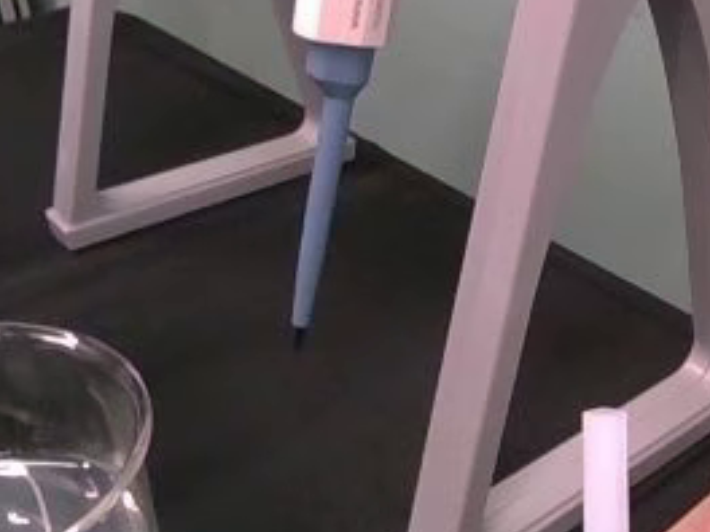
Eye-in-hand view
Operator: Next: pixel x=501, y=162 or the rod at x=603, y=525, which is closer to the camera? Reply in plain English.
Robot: The nearer one is the rod at x=603, y=525.
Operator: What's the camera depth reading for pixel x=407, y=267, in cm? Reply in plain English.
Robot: It's 51.0 centimetres away.
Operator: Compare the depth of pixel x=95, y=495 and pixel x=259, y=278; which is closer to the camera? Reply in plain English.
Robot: Pixel x=95, y=495 sits closer.
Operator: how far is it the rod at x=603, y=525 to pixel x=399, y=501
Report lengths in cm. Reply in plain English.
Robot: approx 23.8 centimetres
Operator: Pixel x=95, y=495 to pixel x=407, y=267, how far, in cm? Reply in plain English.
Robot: The distance is about 24.8 centimetres.
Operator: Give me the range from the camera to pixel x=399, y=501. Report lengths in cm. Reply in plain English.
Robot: Approximately 38.5 centimetres.
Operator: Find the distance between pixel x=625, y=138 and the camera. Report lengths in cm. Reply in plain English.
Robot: 81.1 centimetres from the camera.
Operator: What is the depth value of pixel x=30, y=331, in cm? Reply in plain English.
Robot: The depth is 28.3 centimetres.
